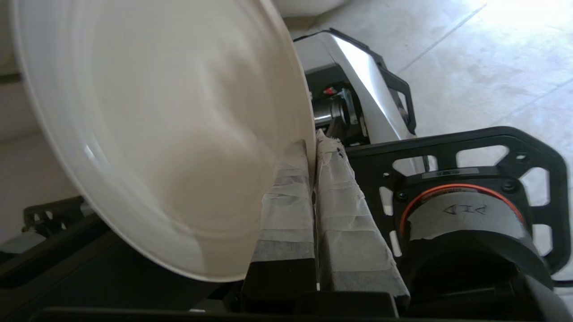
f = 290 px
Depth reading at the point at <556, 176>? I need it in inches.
Approximately 9.2 inches
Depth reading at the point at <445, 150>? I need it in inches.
Approximately 10.1 inches
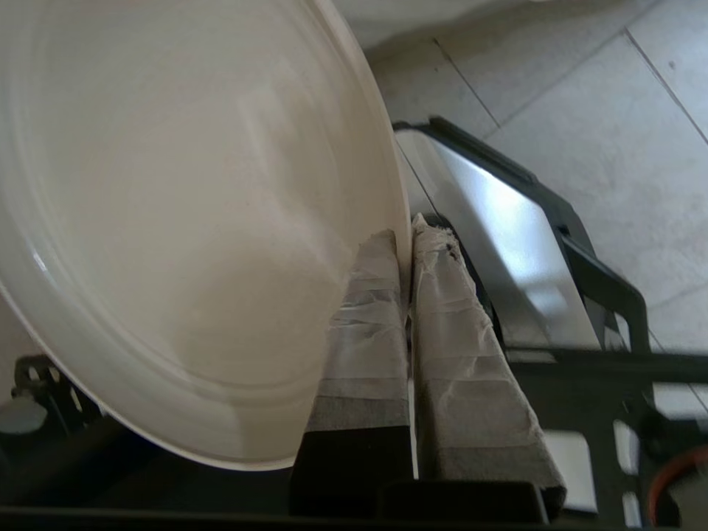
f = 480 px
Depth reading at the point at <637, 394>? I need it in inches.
Approximately 10.1 inches
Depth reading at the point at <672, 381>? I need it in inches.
Approximately 9.8 inches
